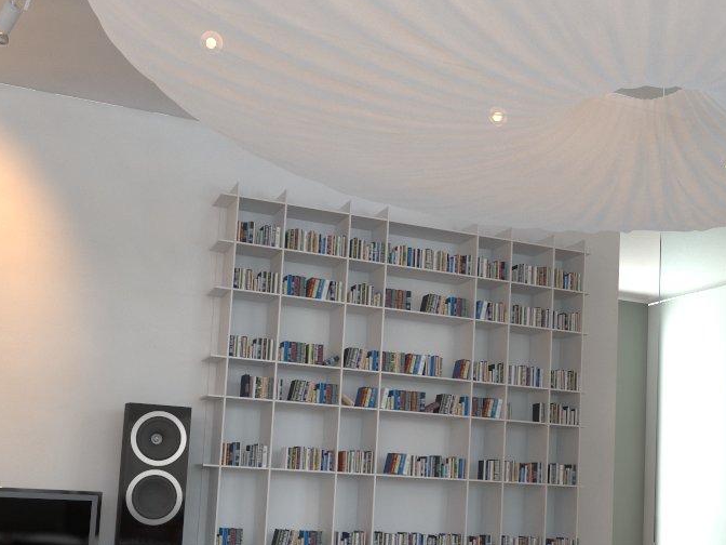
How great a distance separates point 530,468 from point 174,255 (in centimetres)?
215

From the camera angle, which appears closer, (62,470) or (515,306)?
(62,470)

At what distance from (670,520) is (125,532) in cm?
240

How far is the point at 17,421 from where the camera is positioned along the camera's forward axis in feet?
14.3

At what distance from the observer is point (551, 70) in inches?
41.4

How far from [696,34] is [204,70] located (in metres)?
0.58

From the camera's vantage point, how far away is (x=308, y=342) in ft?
16.1

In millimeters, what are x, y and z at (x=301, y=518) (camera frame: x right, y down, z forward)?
(-311, 1237, 4726)

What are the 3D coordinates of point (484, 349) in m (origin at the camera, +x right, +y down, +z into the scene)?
(0.67, 0.43, 5.27)

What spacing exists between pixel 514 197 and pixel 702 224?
34 cm

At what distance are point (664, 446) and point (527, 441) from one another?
2387mm

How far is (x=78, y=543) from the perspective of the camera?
416 centimetres

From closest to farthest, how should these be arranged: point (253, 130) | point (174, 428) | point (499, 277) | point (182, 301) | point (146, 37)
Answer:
point (146, 37)
point (253, 130)
point (174, 428)
point (182, 301)
point (499, 277)

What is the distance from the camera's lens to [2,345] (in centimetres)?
441

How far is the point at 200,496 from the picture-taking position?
180 inches

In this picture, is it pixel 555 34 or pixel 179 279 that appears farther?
pixel 179 279

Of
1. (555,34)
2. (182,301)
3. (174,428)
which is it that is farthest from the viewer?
(182,301)

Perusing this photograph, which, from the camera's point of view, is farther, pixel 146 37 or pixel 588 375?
pixel 588 375

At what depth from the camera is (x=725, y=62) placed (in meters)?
1.01

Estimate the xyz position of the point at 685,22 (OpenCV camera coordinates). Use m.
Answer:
(0.31, -0.24, 0.94)

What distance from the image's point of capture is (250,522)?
4630mm

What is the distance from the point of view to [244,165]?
499cm

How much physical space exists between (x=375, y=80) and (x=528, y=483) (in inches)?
164
